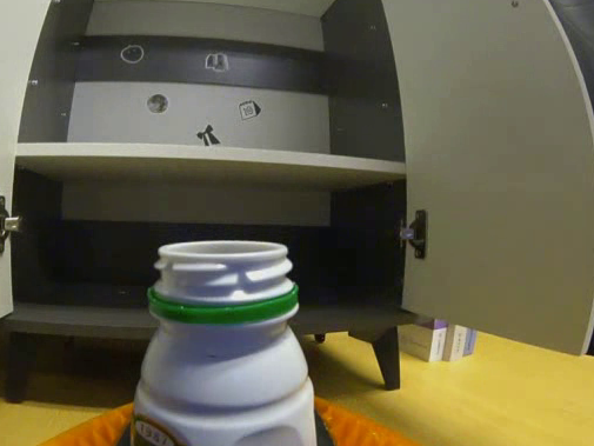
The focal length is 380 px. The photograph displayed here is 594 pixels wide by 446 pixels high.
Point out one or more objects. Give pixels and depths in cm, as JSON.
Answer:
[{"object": "bottle", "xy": [225, 420], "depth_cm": 8.0}]

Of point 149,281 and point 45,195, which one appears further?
point 149,281

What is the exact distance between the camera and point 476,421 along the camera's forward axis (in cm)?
37.6

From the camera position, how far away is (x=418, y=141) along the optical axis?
455mm

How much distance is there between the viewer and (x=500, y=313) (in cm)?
32.3

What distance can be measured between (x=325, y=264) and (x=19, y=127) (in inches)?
22.41

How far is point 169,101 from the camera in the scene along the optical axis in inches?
25.51

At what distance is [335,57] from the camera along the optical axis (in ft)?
2.312

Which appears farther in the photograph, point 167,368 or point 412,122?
point 412,122

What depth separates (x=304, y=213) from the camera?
696mm

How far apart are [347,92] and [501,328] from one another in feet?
1.746

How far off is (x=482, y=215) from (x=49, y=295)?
0.549 metres

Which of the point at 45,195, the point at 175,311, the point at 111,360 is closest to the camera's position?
the point at 175,311

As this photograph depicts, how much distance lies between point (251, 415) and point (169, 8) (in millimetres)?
844

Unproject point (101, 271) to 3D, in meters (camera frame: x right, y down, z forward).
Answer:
(-0.326, 0.094, 0.568)

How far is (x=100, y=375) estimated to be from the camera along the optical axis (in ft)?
1.485

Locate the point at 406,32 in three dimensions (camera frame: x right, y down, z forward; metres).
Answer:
(0.166, -0.296, 0.449)

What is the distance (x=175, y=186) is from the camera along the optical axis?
0.614m
